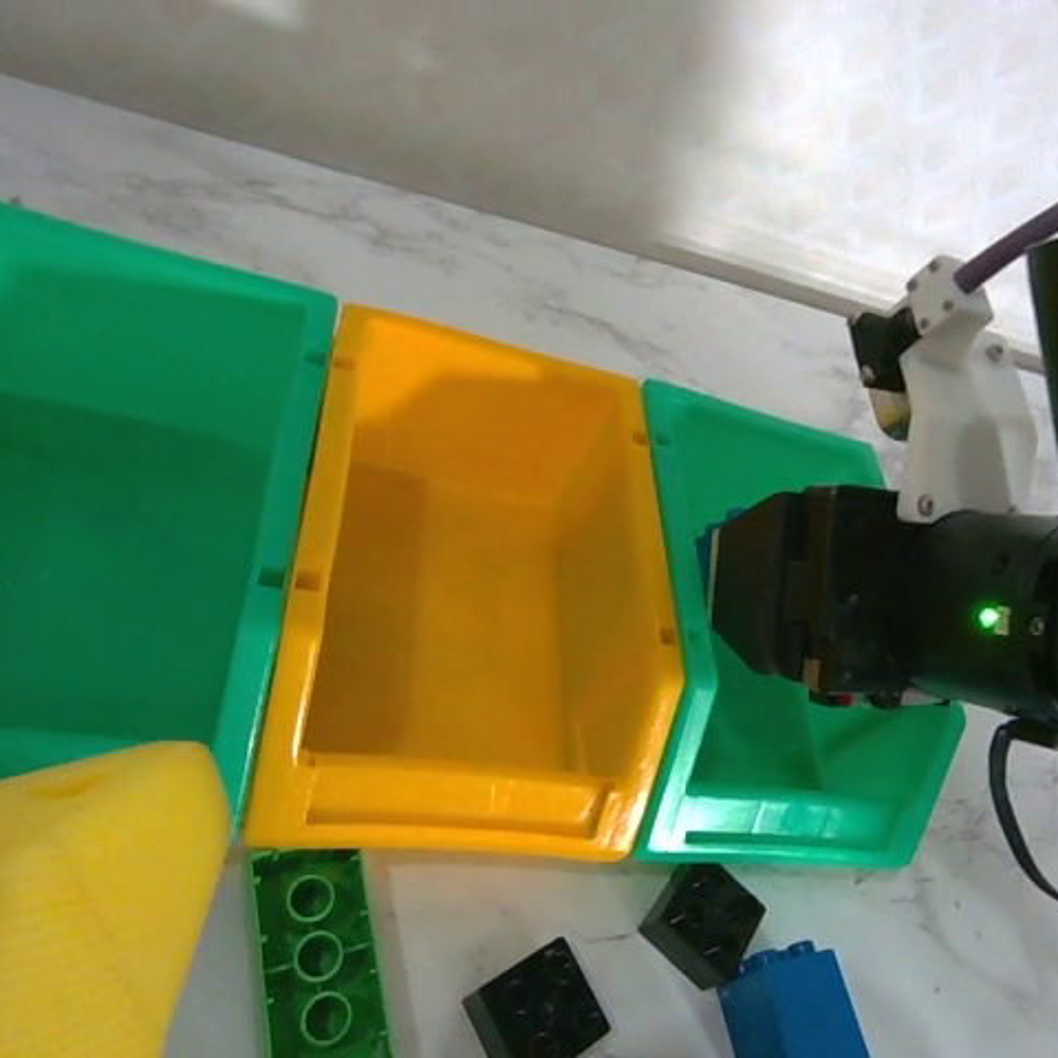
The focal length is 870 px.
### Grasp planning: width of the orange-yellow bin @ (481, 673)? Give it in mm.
Maybe 120 mm.

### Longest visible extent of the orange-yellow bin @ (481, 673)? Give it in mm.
That's around 181 mm.

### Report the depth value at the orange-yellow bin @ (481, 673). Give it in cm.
The depth is 33.4 cm.

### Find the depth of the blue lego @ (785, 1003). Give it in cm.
Looks like 28.0 cm.

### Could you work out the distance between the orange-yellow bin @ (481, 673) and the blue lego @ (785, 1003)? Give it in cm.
I'd say 15.7 cm.

